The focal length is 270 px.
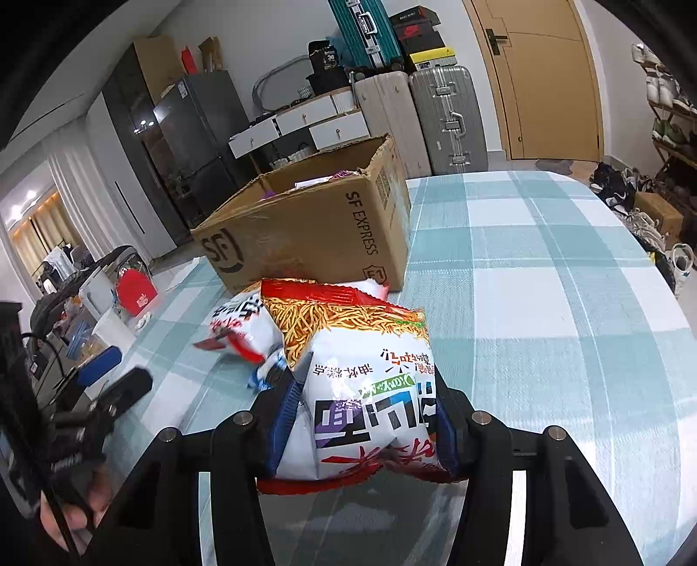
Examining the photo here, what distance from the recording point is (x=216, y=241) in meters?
0.25

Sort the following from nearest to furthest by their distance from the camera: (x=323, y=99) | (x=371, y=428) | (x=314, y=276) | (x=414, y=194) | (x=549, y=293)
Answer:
1. (x=371, y=428)
2. (x=549, y=293)
3. (x=314, y=276)
4. (x=414, y=194)
5. (x=323, y=99)

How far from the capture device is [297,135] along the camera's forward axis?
1.66 metres

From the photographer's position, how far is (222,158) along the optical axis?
1.79 meters

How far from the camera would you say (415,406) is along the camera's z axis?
0.09 meters

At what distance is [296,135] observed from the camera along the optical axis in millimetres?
1658

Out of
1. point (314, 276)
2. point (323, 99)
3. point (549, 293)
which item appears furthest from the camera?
point (323, 99)

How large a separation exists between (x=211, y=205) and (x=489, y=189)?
2599 mm

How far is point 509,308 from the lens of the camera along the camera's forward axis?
0.610 ft

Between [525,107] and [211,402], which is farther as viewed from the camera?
[525,107]

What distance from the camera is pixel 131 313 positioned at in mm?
716

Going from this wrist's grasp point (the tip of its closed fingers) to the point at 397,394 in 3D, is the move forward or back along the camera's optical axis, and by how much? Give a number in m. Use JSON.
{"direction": "back", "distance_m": 0.042}

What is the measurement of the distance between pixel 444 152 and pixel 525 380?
166.2 cm

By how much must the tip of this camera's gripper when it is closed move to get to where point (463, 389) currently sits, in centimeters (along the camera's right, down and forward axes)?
(6.3, 1.8, 2.3)

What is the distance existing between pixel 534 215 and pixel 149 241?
13.178 feet

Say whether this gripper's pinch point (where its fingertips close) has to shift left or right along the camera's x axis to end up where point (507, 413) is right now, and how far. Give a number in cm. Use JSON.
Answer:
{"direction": "right", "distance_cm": 8.4}

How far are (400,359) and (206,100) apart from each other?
2.54 metres

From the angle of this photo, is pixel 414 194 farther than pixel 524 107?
No

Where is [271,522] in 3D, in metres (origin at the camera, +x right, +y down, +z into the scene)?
(-0.056, 0.138, 0.117)

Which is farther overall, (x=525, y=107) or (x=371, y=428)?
(x=525, y=107)

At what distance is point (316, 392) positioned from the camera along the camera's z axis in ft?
0.28

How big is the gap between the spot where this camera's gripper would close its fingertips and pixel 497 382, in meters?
0.09

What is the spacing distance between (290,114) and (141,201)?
2.41m

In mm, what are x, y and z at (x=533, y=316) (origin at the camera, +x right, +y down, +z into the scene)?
(130, 11, 171)

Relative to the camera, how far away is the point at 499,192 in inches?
13.03

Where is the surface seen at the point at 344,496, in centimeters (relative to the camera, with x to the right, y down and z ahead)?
(-1.0, 11.2, 12.3)

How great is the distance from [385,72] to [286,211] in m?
1.64
